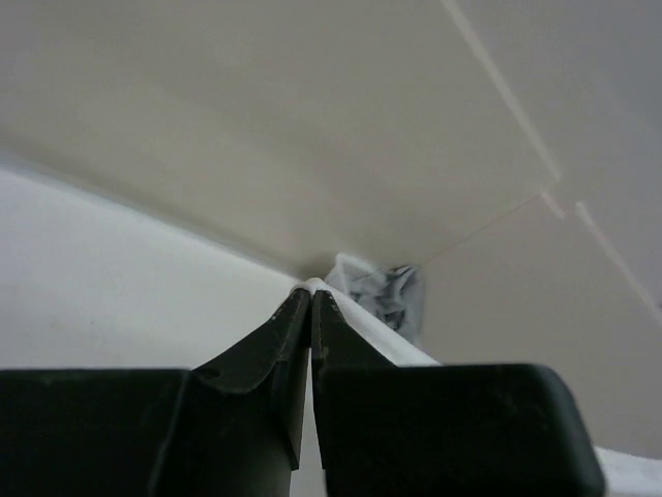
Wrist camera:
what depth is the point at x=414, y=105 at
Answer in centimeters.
61.7 cm
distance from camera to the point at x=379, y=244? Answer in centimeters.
91.9 cm
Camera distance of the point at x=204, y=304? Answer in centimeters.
67.2 cm
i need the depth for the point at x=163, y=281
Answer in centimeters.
63.6 cm
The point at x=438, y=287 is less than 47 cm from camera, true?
no
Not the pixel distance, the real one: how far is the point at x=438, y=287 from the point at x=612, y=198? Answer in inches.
15.6 in
